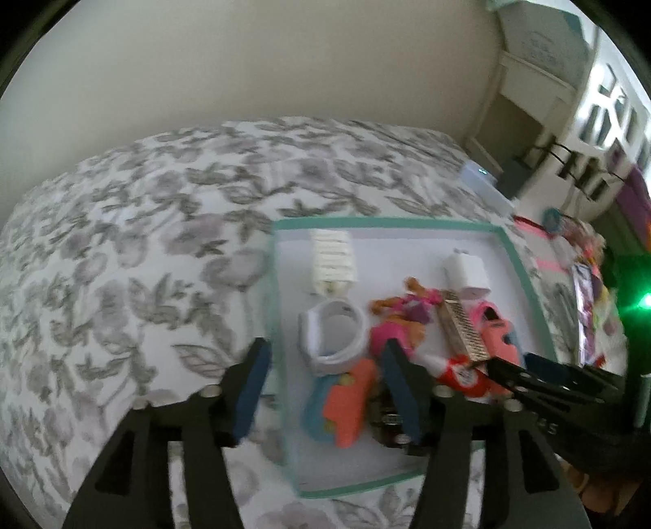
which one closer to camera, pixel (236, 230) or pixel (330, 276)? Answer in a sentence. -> Comparing pixel (236, 230) with pixel (330, 276), the nearer to the camera is pixel (330, 276).
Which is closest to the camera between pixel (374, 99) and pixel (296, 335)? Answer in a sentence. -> Between pixel (374, 99) and pixel (296, 335), the lens is nearest to pixel (296, 335).
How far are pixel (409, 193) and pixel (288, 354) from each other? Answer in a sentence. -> The segment joining pixel (409, 193) and pixel (288, 354) has a length of 266 millimeters.
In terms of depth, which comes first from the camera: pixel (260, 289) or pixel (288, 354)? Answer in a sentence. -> Checking pixel (260, 289) against pixel (288, 354), the one with less depth is pixel (288, 354).
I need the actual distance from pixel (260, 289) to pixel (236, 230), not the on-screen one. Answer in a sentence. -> Going straight from pixel (260, 289) to pixel (236, 230) covers 80 millimeters.
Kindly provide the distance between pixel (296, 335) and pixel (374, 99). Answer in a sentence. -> The distance from pixel (296, 335) to pixel (374, 99) is 503 millimeters.
